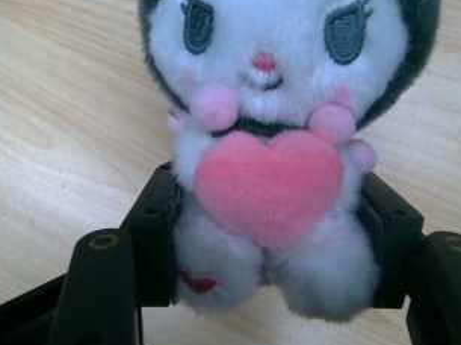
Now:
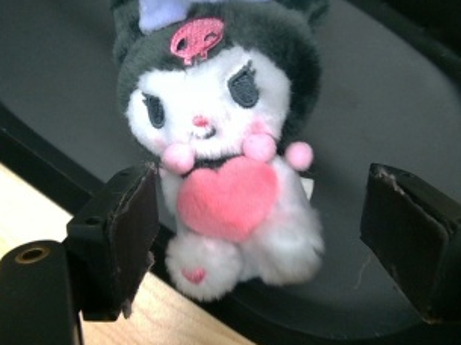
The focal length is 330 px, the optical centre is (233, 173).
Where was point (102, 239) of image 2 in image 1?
on the gripper
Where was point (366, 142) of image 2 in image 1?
out of view
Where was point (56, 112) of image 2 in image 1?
out of view
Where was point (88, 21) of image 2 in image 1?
out of view
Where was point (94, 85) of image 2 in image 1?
out of view
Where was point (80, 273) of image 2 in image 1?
on the gripper
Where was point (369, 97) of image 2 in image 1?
out of view
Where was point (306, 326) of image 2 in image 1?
out of view
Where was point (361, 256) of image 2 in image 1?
out of view
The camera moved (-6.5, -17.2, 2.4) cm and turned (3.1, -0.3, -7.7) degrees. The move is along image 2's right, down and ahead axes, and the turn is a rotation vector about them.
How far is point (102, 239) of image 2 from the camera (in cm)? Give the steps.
Same point in image 1: it moves with the camera, so can't triangulate
Depth: about 6.5 cm
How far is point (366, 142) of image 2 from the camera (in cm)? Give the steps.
Same point in image 1: out of view, so can't triangulate
Depth: about 14.9 cm
